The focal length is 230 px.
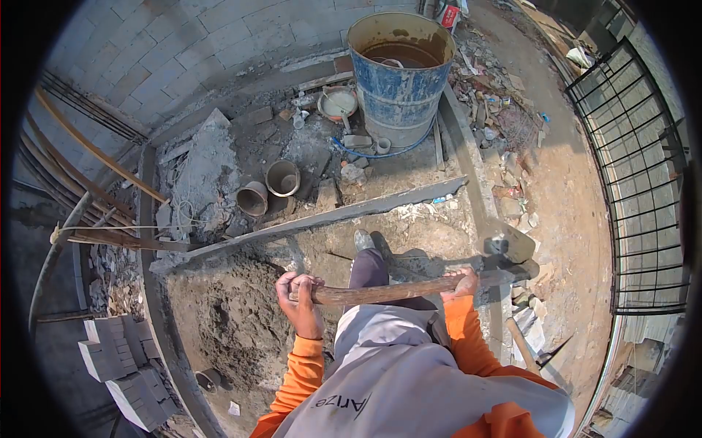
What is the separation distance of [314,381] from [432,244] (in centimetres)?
123.3

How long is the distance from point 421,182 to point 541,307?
1.583 meters

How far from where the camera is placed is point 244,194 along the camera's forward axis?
1.486 meters

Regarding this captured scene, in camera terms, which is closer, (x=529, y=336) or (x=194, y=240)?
(x=529, y=336)

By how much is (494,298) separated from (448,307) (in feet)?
3.908

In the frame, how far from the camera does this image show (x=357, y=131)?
181.9 cm

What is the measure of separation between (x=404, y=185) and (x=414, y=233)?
1.375 feet

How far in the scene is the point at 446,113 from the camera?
1.543 metres

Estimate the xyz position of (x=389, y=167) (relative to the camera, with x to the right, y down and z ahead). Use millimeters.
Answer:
(271, -389, 1725)

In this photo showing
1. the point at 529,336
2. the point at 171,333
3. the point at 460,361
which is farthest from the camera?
the point at 171,333

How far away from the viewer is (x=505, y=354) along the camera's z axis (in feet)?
3.788

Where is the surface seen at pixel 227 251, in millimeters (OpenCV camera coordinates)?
(-1063, 285, 1647)

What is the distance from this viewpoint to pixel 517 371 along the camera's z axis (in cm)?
26.7

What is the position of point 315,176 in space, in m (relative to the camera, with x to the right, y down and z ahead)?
(-0.296, -0.308, 1.665)

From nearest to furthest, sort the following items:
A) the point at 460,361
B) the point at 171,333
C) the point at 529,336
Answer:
the point at 460,361, the point at 529,336, the point at 171,333

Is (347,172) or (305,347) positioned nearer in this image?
(305,347)

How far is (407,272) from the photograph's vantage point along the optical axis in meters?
1.439

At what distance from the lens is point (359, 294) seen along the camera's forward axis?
0.419 metres

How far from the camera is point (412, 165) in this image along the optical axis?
1701 millimetres

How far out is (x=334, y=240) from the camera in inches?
60.37

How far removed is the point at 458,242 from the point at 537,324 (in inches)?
35.57

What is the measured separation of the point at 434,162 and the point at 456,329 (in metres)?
1.562
